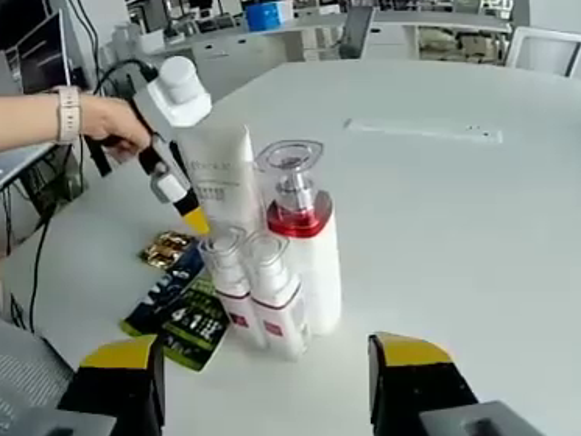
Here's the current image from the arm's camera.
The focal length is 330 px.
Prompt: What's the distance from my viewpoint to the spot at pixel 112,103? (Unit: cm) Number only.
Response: 29.1

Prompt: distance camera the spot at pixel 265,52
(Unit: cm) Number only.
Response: 250.3

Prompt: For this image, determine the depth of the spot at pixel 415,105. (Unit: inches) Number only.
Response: 25.4

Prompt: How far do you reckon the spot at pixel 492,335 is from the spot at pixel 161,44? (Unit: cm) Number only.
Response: 394.1

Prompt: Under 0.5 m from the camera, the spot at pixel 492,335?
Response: yes

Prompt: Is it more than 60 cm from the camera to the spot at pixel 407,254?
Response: no

